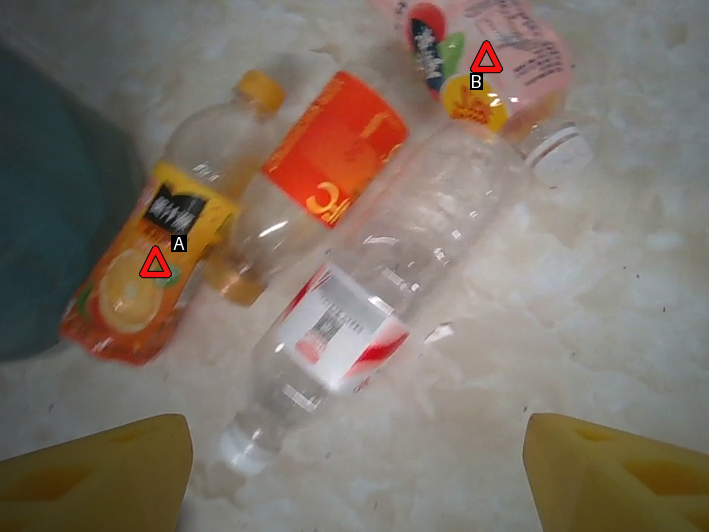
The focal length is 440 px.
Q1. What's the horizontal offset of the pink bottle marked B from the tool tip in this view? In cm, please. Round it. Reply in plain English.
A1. About 7 cm right, I think.

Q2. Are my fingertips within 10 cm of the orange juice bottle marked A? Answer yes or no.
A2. no

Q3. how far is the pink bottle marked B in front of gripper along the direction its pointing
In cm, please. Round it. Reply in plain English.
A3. That'd be 18 cm.

